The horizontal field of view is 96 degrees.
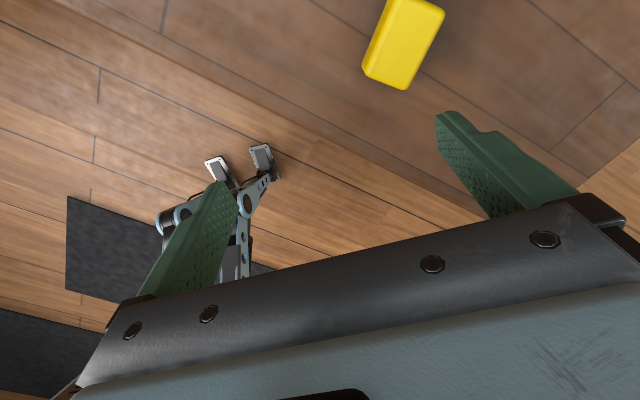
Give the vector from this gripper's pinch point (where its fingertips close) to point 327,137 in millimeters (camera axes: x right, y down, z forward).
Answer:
(8, -78, 292)

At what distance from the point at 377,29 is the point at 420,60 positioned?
63 millimetres

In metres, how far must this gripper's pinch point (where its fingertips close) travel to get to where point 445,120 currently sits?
0.06

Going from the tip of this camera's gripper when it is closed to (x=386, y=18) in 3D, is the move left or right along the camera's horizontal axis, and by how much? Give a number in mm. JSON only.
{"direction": "right", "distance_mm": 68}

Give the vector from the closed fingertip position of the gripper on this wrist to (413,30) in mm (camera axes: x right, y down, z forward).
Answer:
(98, -167, 164)

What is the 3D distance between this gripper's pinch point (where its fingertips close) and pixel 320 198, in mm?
1321

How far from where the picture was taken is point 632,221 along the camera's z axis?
1.53 meters

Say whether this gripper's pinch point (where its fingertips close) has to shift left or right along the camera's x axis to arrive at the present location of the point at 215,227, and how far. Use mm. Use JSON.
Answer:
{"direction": "left", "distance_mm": 53}

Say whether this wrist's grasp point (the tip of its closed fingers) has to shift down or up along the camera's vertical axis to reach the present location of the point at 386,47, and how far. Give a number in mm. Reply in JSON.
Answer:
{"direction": "up", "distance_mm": 154}

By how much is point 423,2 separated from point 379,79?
8.5cm

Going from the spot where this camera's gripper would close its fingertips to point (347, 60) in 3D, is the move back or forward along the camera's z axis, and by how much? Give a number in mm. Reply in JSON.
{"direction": "forward", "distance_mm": 228}

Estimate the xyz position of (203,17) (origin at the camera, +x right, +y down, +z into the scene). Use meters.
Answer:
(-0.143, -0.224, 0.354)

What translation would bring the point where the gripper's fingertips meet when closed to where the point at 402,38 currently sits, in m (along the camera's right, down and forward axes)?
(0.087, -0.161, 0.169)

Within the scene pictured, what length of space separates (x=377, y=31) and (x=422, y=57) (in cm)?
6.1

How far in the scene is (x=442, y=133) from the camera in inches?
5.08

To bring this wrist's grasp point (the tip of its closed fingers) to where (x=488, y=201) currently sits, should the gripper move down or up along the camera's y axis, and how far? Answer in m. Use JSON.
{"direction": "down", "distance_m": 0.018}

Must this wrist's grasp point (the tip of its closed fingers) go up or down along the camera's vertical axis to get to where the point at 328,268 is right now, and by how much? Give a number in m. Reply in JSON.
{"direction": "down", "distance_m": 0.033}

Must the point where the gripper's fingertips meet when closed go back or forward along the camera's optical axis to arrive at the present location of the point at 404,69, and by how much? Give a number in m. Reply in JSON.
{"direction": "forward", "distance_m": 0.187}

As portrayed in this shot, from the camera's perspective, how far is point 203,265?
0.12 m

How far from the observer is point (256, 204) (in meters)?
1.02
